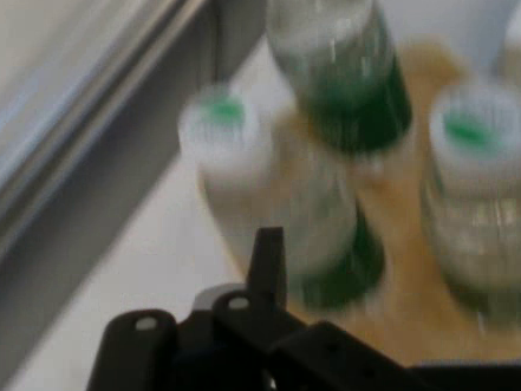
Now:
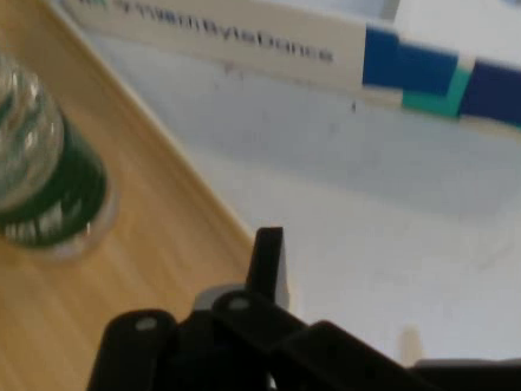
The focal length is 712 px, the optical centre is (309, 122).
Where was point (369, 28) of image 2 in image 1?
out of view
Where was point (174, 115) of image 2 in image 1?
out of view
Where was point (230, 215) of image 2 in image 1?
out of view
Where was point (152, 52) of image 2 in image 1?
out of view
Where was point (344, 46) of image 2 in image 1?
out of view
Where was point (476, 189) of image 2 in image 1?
out of view
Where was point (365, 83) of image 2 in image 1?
out of view
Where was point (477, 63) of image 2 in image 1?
out of view
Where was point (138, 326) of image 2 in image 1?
on the gripper
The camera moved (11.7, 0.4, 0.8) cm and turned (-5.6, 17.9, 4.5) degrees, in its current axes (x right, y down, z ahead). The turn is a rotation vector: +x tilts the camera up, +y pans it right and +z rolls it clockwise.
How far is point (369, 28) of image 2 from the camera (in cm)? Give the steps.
Match in image 1: out of view, so can't triangulate
Depth by eye ≈ 34.9 cm
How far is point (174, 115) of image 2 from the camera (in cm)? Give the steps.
Match in image 1: out of view, so can't triangulate
Depth by eye ≈ 41.7 cm
